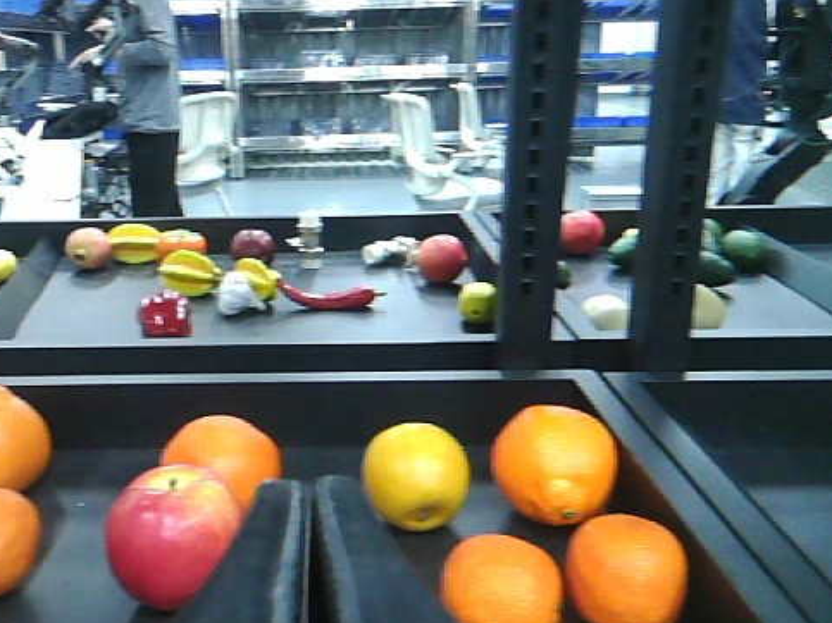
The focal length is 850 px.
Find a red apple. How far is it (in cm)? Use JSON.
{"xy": [173, 524], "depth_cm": 53.7}
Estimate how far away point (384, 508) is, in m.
0.662
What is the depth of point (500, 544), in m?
0.546
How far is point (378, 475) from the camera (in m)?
0.662
